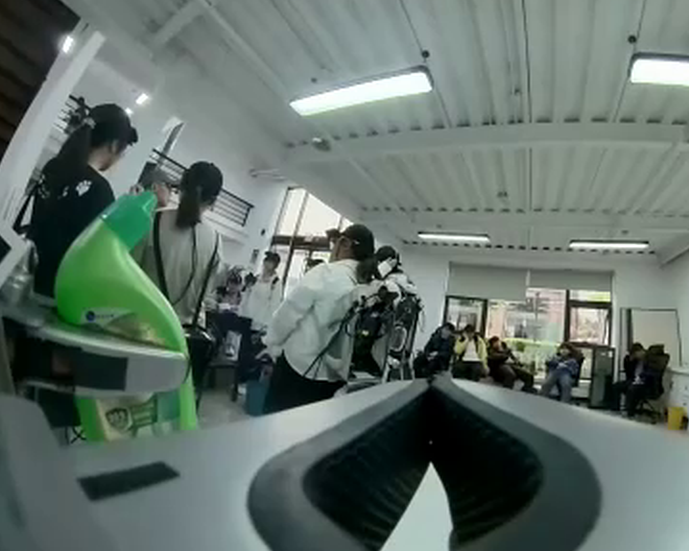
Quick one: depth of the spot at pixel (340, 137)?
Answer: 316.2 centimetres
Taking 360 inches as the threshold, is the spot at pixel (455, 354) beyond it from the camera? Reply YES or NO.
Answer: NO
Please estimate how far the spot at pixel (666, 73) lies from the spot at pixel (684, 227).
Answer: 324.9 centimetres
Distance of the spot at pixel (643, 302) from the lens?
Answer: 321.2 centimetres
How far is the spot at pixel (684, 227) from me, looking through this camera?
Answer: 219.1 centimetres
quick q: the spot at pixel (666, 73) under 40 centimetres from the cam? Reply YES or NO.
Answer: NO
